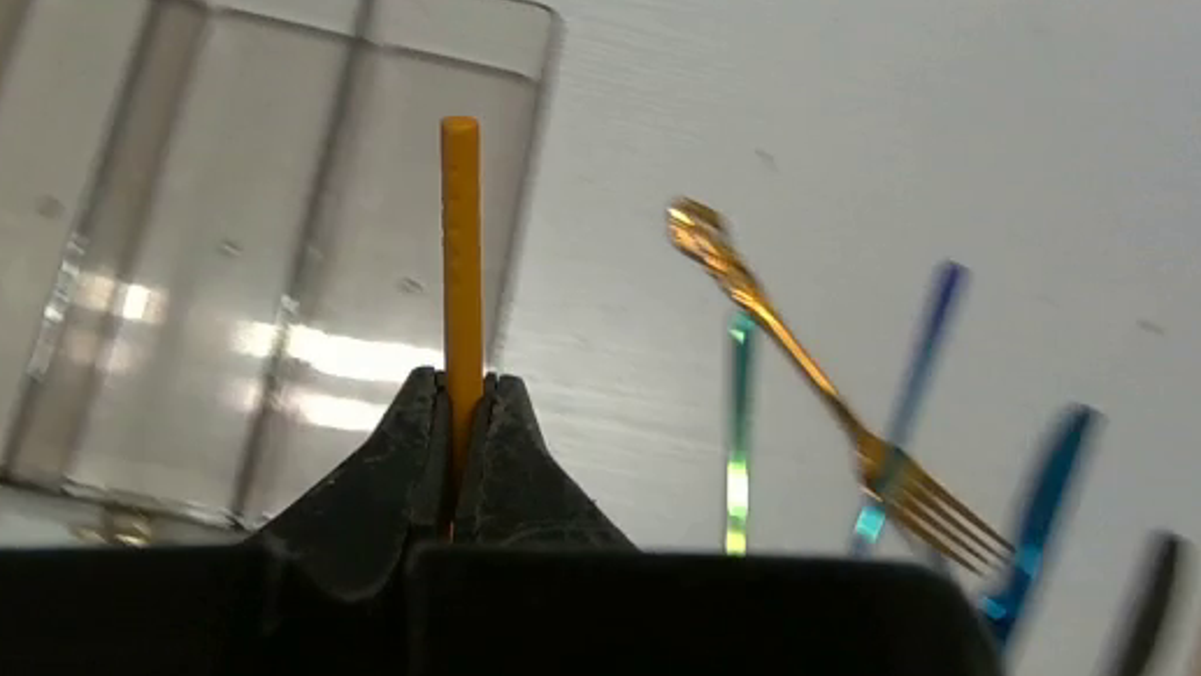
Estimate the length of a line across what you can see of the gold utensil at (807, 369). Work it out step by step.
True size ~ 22.1 cm
Edges: (668, 211), (984, 570)
Apparent size = sqrt((984 - 668)**2 + (570 - 211)**2) = 478 px
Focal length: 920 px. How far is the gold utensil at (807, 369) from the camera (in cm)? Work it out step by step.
Distance from the camera = focal length * true size / apparent size = 920 * 22.1 / 478 = 42.5 cm
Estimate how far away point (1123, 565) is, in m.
0.429
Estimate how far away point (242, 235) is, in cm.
39.7
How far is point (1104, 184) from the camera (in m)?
0.479
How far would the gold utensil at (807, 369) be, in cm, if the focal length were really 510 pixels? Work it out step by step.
Distance from the camera = focal length * true size / apparent size = 510 * 22.1 / 478 = 23.6 cm
